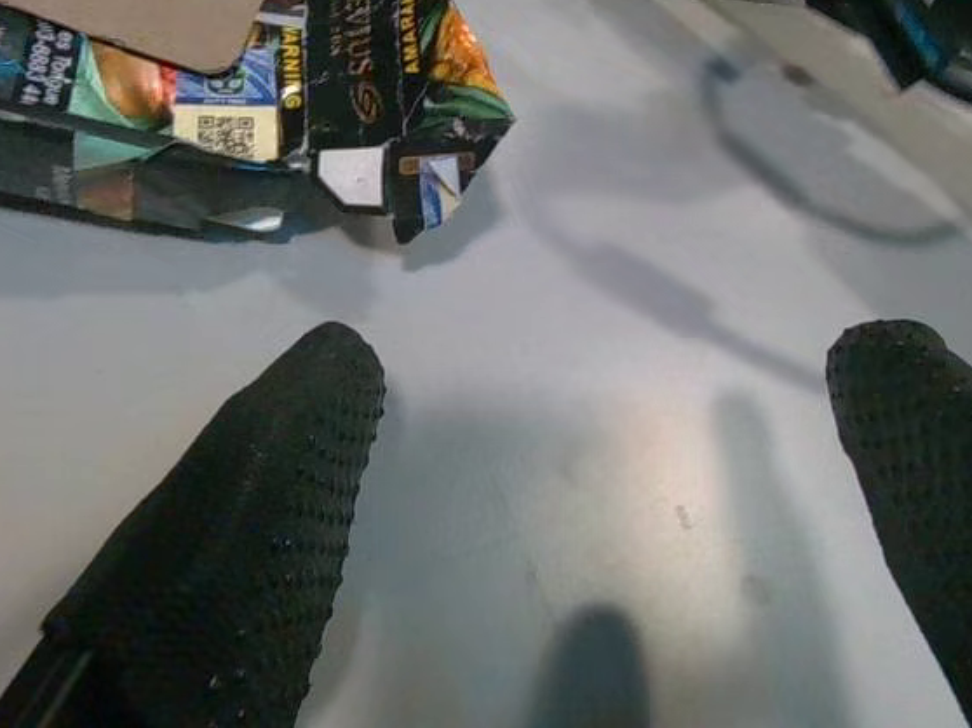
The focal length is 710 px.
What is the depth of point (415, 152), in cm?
13.3
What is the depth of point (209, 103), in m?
0.136
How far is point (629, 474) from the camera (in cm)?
13.7
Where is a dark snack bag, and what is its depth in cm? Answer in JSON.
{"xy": [405, 100], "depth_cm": 13.7}
